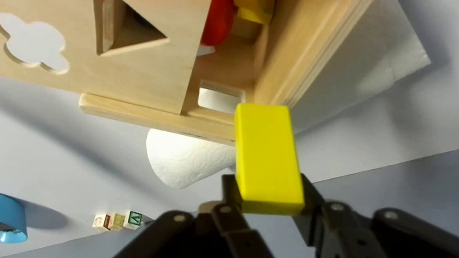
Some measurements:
Which is at a greater distance from the camera, the yellow block at (268, 150) or the taller wooden cube at (141, 65)?
the taller wooden cube
Measured side to side, is the yellow block at (268, 150) larger than 8 cm?
no
